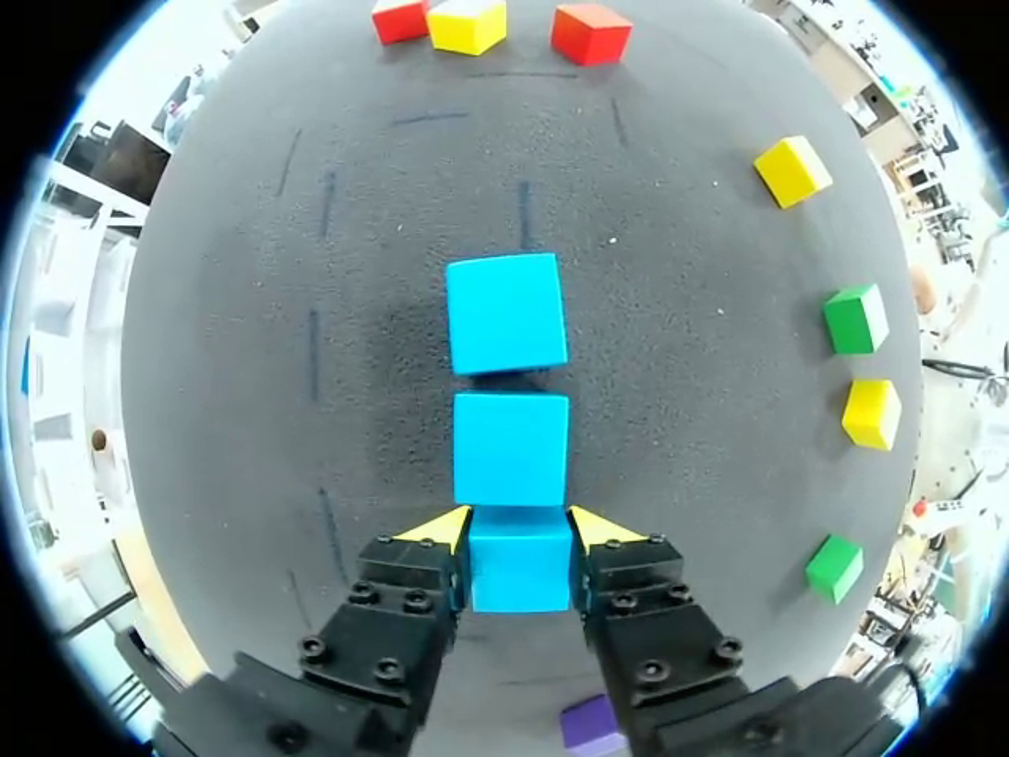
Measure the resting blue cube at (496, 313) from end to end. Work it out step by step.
Physical span ~ 2.9 cm
Endpoints: (450, 318), (562, 308)
Span in the image = sqrt((562 - 450)**2 + (318 - 308)**2) = 112 px
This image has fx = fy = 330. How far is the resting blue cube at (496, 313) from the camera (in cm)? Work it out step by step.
Distance = focal length * physical span / span in the image = 330 * 2.9 / 112 = 8.5 cm
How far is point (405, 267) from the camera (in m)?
0.11
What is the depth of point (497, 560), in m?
0.08
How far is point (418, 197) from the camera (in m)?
0.11
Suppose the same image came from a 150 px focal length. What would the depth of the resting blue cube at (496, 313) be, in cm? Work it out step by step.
Distance = focal length * physical span / span in the image = 150 * 2.9 / 112 = 3.9 cm
